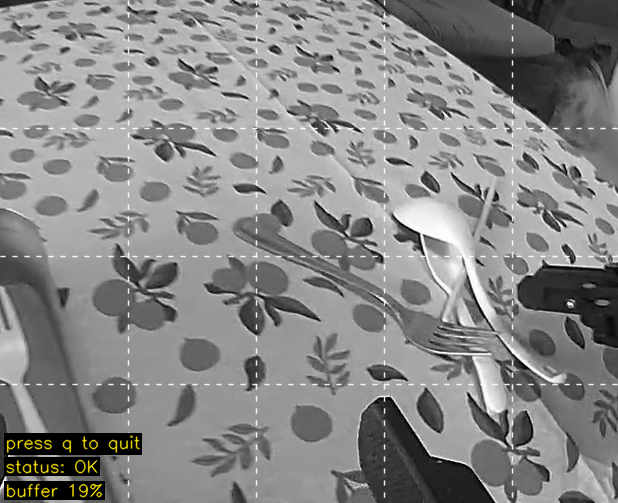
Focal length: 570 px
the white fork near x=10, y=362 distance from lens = 24.8 cm
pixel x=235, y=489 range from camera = 23.8 cm
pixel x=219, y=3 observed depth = 68.2 cm
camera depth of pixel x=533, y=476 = 27.3 cm
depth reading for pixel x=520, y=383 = 31.7 cm
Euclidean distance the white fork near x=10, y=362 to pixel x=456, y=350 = 24.4 cm
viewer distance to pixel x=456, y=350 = 32.4 cm
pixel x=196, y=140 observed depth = 43.2 cm
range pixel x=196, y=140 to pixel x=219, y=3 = 34.3 cm
